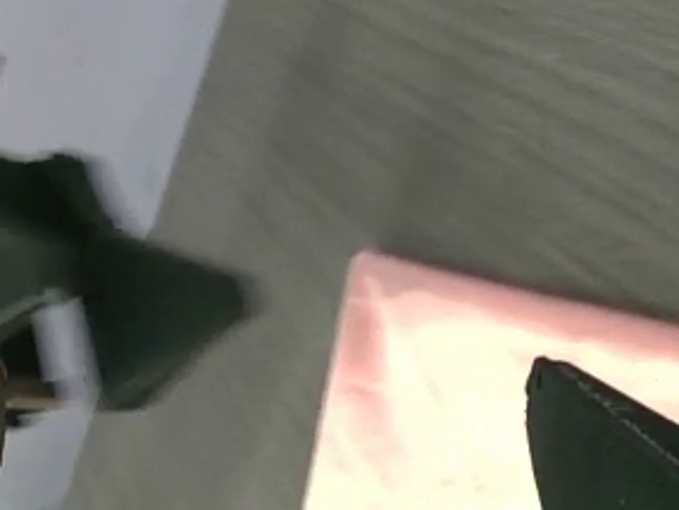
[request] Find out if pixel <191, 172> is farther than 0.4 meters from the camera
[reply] yes
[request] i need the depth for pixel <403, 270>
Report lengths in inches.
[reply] I'd estimate 14.4 inches.
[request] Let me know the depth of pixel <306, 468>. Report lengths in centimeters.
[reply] That's 41.0 centimeters.
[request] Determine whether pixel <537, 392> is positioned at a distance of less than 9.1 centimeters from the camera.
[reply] no
